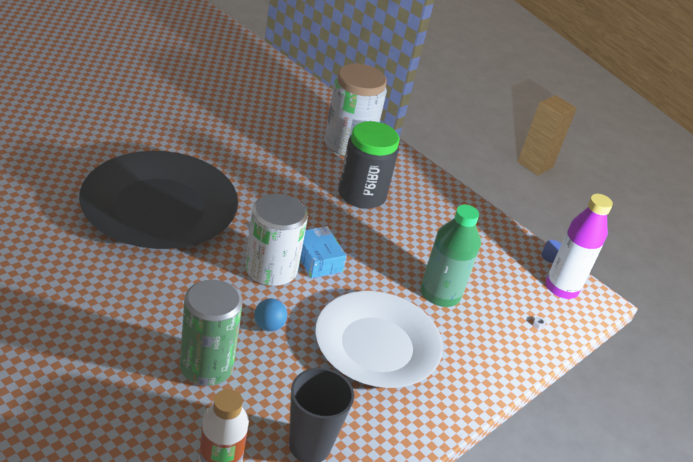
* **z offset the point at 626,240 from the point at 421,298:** 172 centimetres
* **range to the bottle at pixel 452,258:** 118 centimetres
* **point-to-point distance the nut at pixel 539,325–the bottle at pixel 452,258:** 17 centimetres
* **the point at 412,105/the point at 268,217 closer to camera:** the point at 268,217
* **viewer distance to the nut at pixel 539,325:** 123 centimetres
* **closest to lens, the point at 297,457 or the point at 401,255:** the point at 297,457
